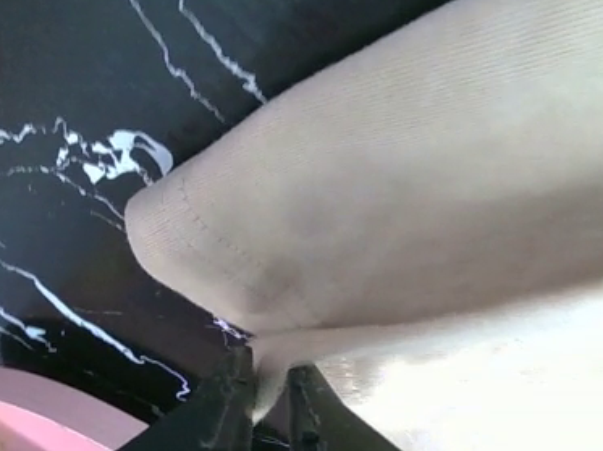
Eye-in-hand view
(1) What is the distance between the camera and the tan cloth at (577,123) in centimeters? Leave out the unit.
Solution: 9.5
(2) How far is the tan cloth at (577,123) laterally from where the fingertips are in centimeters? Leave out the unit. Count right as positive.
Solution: 4.8
